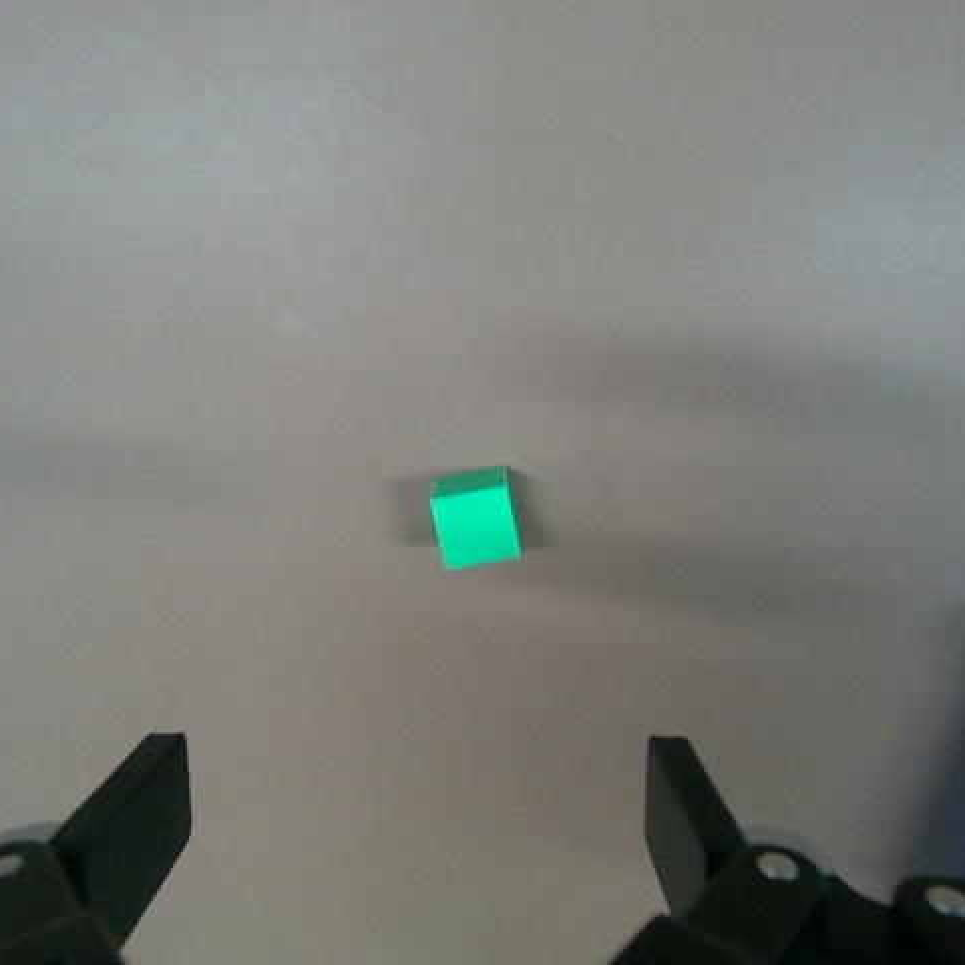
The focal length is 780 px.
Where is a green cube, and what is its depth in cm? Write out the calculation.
Position in the image: (473, 511)
Endpoints: (467, 473), (482, 563)
Apparent size = √((482 - 467)² + (563 - 473)²) = 91 px
Actual size ≈ 4.2 cm
Depth = focal length · actual size / apparent size = 780 · 4.2 / 91 = 36.0 cm
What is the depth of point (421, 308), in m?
0.36
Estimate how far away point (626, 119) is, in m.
0.33
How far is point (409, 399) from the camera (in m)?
0.37
